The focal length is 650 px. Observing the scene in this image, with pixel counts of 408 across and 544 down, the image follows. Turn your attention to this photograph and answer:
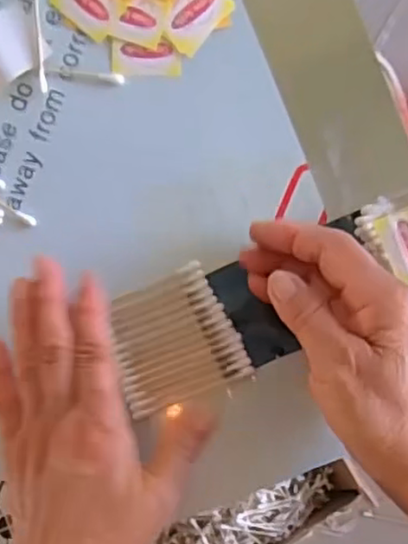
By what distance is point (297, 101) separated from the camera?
0.385m

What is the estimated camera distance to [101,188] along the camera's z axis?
0.385m

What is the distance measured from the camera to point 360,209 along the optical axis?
0.373m

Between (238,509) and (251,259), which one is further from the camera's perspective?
(238,509)

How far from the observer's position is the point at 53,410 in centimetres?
32.5

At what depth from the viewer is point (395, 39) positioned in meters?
0.873

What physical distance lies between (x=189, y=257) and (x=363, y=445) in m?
0.146

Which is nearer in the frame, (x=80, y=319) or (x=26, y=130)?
(x=80, y=319)

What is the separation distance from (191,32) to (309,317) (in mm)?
183

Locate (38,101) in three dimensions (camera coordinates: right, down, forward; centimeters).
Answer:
(-9.5, -9.4, 39.3)

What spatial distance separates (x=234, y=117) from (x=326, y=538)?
582mm

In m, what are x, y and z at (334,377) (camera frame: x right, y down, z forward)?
(0.059, 0.049, 0.290)

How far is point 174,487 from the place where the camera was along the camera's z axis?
1.006 feet

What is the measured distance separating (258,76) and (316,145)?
0.050 meters

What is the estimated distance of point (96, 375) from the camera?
326mm

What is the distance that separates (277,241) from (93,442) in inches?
5.38

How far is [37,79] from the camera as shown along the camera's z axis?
39.3 cm

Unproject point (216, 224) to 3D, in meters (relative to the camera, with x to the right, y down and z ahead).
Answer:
(0.007, -0.024, 0.374)

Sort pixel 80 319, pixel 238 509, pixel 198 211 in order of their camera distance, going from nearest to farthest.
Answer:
pixel 80 319
pixel 198 211
pixel 238 509

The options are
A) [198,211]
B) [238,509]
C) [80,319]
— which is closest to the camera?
[80,319]

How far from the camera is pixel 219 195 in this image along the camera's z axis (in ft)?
1.237

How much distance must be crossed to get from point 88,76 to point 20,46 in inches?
1.66
